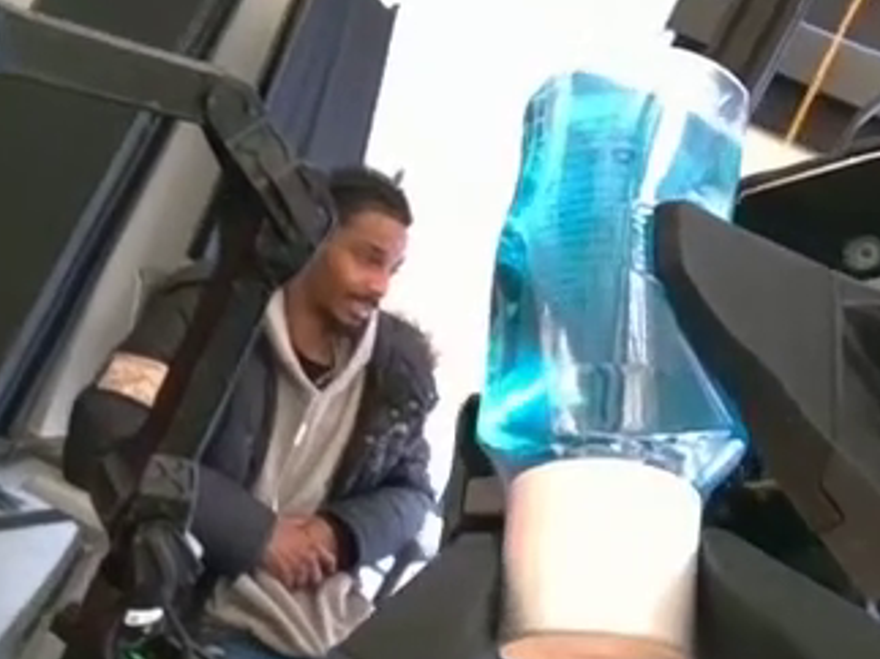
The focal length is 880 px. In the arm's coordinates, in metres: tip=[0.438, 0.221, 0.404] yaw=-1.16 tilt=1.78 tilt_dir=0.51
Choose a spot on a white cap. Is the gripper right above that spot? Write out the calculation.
White cap: pixel (600, 543)
Spot straight below the gripper: (604, 559)
Gap right in the image ≈ -0.005 m
Gap up in the image ≈ -0.017 m
Image right, in the arm's axes = (cos(yaw), sin(yaw)) = (cos(-1.16), sin(-1.16)) = (0.399, -0.917)
Image up, in the arm's axes = (-sin(yaw), cos(yaw)) = (0.917, 0.399)
Move = gap right × image right + gap up × image up = -0.005 × (0.399, -0.917) + (-0.017) × (0.917, 0.399) = (-0.018, -0.002) m
Goal = tip + move = (0.438, 0.221) + (-0.018, -0.002) = (0.420, 0.219) m
Length of the move = √((-0.018)² + (-0.002)²) = 0.018 m
Lined up (within 0.02 m)? 0.018 < 0.02, so yes
